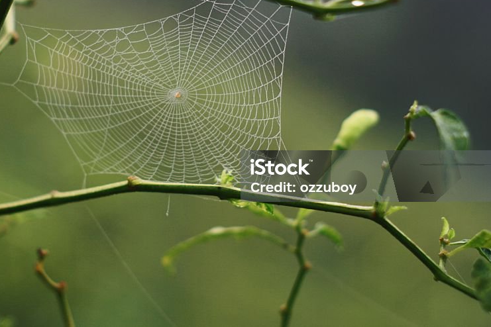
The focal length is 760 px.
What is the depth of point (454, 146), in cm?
24.8
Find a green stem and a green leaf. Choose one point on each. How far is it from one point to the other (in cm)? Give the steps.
Green stem: at (214, 192), depth ≈ 25.7 cm
Green leaf: at (217, 235), depth ≈ 32.9 cm
Offset across the image ≈ 2.8 cm
Depth offset = 32.9 − 25.7 = 7.2 cm
Distance = √(offset across the image² + depth offset²) = √(2.8² + 7.2²) = 7.7 cm
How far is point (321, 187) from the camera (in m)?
0.321
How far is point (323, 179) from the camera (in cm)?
32.5
